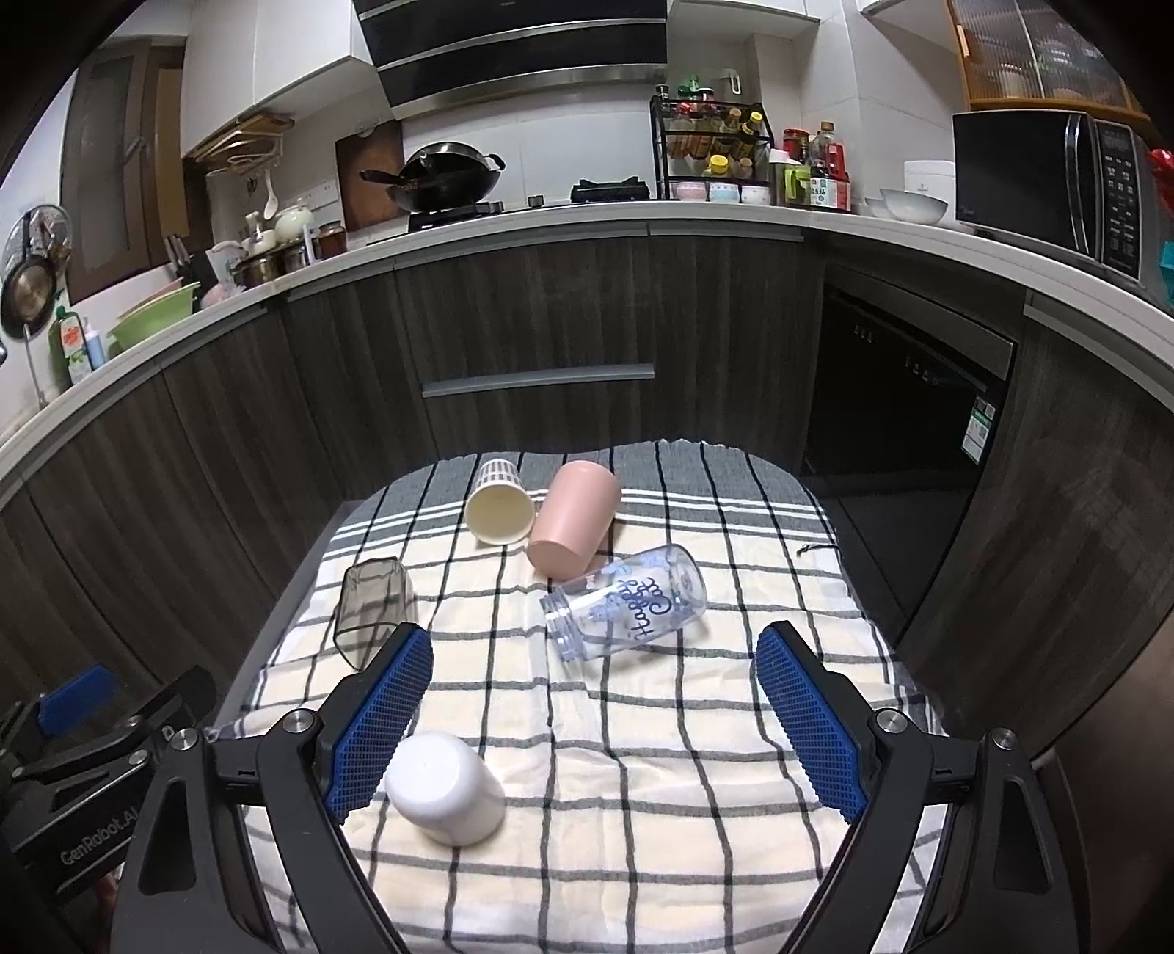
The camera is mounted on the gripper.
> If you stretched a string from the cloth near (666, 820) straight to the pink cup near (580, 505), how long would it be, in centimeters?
Roughly 28.2 cm.
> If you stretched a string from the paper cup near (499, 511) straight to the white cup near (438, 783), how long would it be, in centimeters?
Roughly 29.5 cm.
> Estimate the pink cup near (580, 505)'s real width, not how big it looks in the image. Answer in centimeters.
About 6.4 cm.
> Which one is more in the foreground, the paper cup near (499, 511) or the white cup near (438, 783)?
The white cup, it seems.
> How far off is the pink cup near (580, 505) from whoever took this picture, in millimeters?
425 mm.
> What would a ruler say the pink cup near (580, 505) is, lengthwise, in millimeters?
Around 119 mm long.
